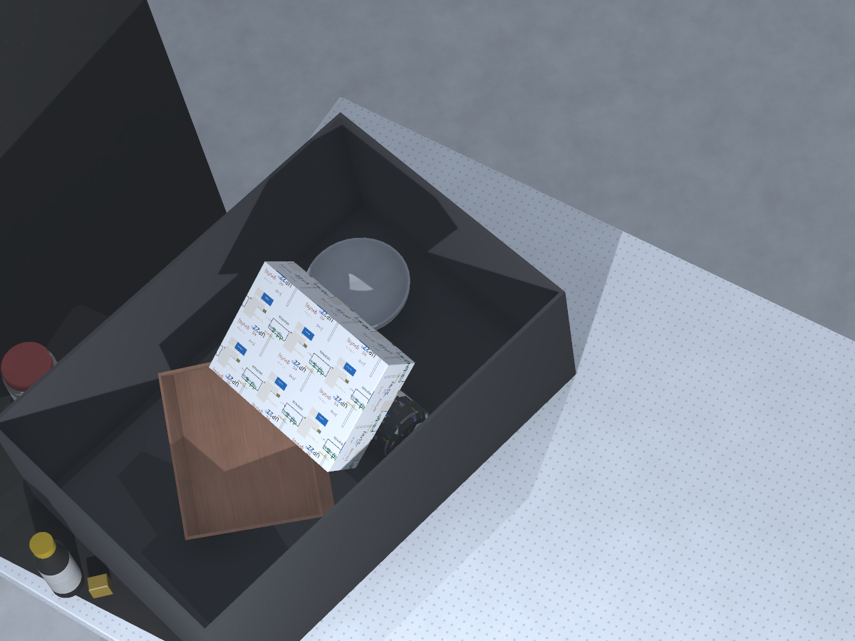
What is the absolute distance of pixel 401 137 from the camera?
3176 mm

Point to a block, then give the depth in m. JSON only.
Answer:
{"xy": [100, 585], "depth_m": 2.873}

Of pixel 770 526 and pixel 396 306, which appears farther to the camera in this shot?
pixel 396 306

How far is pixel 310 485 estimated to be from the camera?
283.5 centimetres

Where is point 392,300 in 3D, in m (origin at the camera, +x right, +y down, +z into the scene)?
(-0.046, -0.027, 3.041)

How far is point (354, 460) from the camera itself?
9.012 ft

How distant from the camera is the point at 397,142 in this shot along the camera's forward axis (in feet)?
10.41

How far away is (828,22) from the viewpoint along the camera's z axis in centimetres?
406.8

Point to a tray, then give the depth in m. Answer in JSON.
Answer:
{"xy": [234, 459], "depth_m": 2.886}

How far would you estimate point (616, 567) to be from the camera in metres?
2.83

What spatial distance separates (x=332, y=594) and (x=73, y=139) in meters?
0.90

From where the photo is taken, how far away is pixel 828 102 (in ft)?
13.08

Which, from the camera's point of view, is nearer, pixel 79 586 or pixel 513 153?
pixel 79 586

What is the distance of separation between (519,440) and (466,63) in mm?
1338

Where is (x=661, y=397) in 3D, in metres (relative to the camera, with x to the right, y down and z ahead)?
(0.301, 0.099, 2.939)

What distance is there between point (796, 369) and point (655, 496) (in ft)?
0.83

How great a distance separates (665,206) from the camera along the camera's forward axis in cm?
392.7

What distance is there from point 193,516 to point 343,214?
18.77 inches
